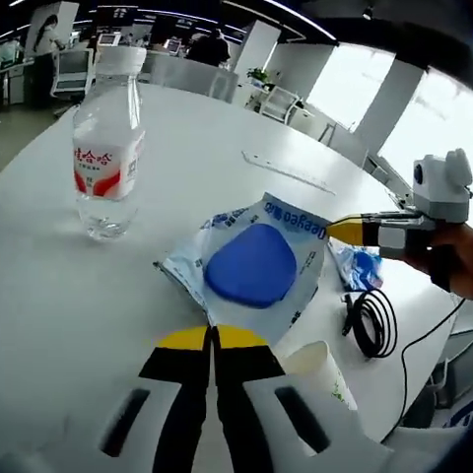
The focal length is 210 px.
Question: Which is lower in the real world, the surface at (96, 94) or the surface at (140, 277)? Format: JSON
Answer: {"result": "surface at (140, 277)"}

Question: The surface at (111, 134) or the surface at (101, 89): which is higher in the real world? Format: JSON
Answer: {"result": "surface at (101, 89)"}

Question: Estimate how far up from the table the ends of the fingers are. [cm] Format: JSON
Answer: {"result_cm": 5.6}

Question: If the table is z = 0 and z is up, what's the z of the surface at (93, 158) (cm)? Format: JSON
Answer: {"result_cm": 9.9}

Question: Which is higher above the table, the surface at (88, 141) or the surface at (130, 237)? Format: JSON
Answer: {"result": "surface at (88, 141)"}

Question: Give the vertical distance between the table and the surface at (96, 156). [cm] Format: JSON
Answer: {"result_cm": 10.1}

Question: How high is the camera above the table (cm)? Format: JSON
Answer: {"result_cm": 17.7}

